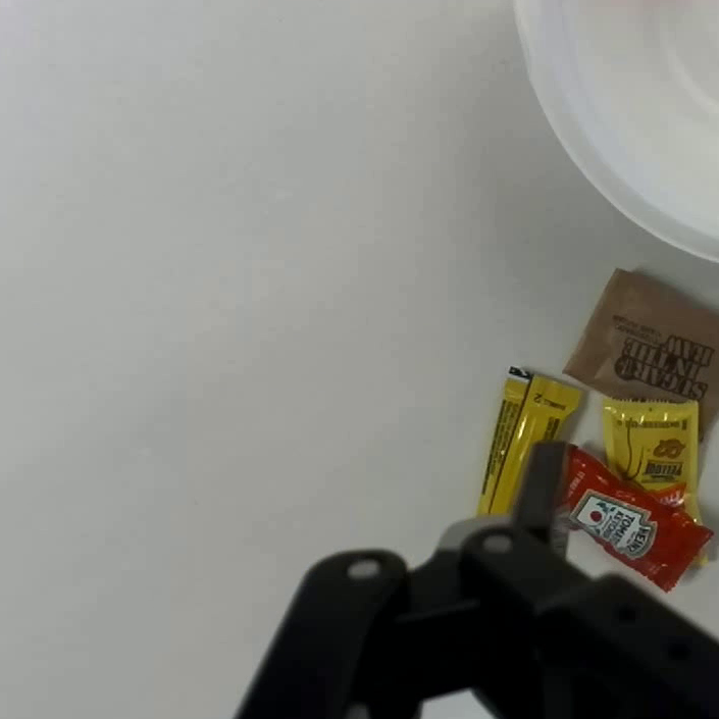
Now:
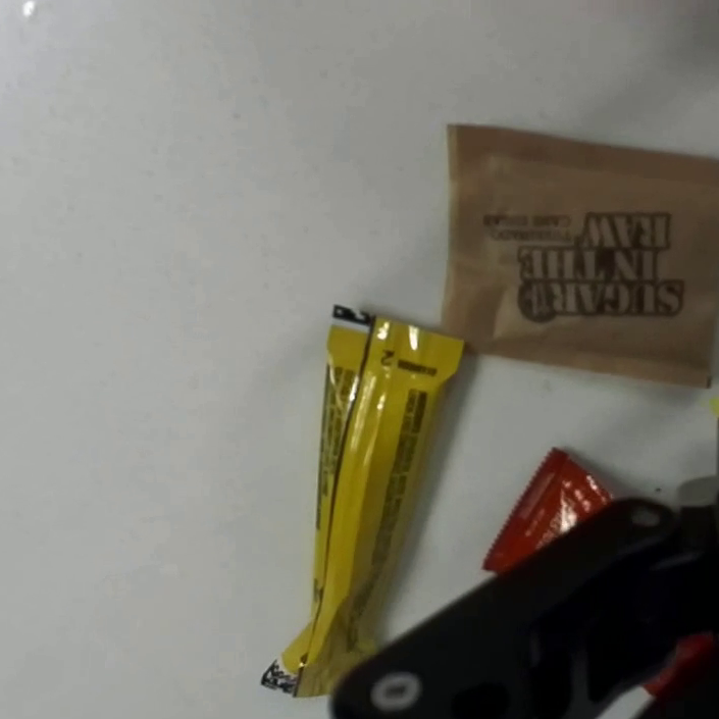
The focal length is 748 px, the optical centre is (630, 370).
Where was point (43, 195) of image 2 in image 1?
[355, 286]
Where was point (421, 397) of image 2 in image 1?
[556, 422]
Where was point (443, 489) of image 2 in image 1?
hidden
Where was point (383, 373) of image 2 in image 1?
[535, 407]
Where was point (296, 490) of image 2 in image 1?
[464, 468]
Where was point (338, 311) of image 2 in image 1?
[512, 370]
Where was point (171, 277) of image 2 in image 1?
[418, 339]
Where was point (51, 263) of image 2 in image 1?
[350, 323]
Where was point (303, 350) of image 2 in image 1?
[486, 387]
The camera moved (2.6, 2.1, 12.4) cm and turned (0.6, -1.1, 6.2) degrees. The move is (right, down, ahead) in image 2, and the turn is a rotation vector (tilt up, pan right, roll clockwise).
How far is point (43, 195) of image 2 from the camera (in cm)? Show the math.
Same point in image 1: (355, 286)
Lens distortion: small
Without the rotation = (355, 286) rotated by (-0.6, 1.1, -6.2) degrees = (364, 324)
Disparity in x = 364 - 43 = 321 px
Pixels from centre = 364 - 630 = -266 px
Depth = (focal length · move right - pixels from centre · move ahead) / disparity = (748 · 2.6 - (-266) · 12.4) / 321 = (1944.8 - (-3298.4)) / 321 = 5243.2 / 321 = 16.3 cm
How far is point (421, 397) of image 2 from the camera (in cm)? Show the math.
Same point in image 1: (556, 422)
Lens distortion: small
Without the rotation = (556, 422) rotated by (-0.6, 1.1, -6.2) degrees = (577, 437)
Disparity in x = 577 - 421 = 156 px
Pixels from centre = 577 - 630 = -53 px
Depth = (focal length · move right - pixels from centre · move ahead) / disparity = (748 · 2.6 - (-53) · 12.4) / 156 = (1944.8 - (-657.2)) / 156 = 2602 / 156 = 16.7 cm
